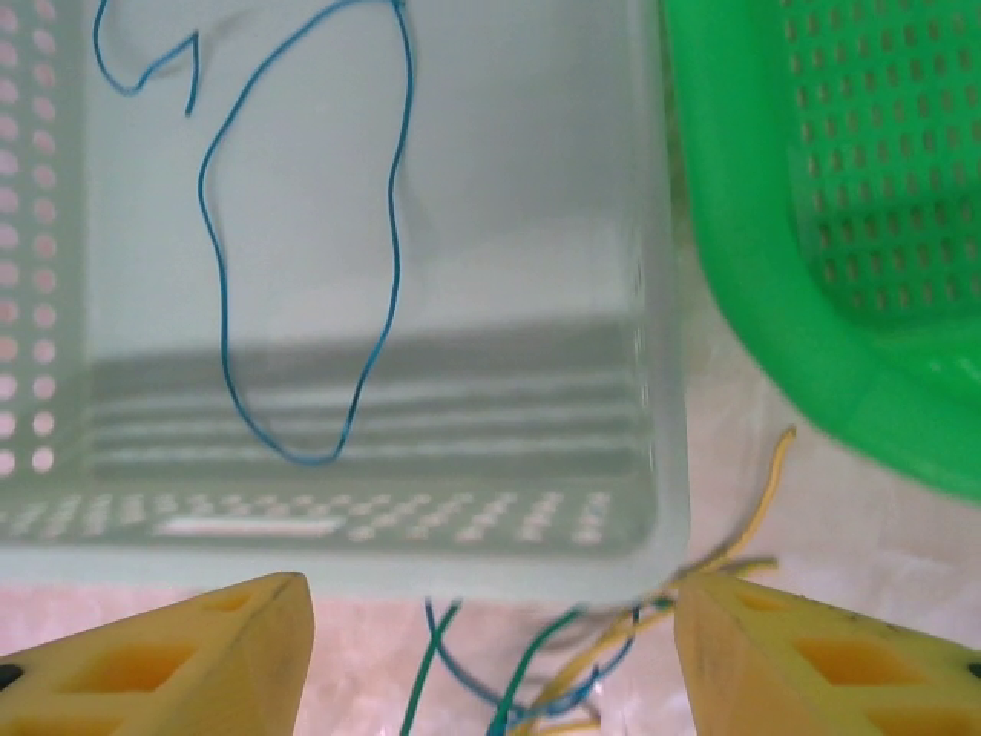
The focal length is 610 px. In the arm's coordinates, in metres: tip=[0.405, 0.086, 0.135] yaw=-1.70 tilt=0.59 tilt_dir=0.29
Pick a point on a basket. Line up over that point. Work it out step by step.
Basket: pixel (512, 466)
Where the gripper would land: (542, 549)
Error right in the picture ≈ -0.025 m
Error up in the picture ≈ 0.012 m
Picture right, in the arm's axes = (cos(yaw), sin(yaw)) = (cos(-1.70), sin(-1.70)) = (-0.129, -0.992)
Picture up, in the arm's axes = (-sin(yaw), cos(yaw)) = (0.992, -0.129)
Move = error right × picture right + error up × picture up = -0.025 × (-0.129, -0.992) + 0.012 × (0.992, -0.129) = (0.015, 0.023) m
Goal = tip + move = (0.405, 0.086) + (0.015, 0.023) = (0.420, 0.109) m
Length of the move = √(0.015² + 0.023²) = 0.027 m
Lined up before moving (within 0.02 m)? 0.027 ≥ 0.02, so no
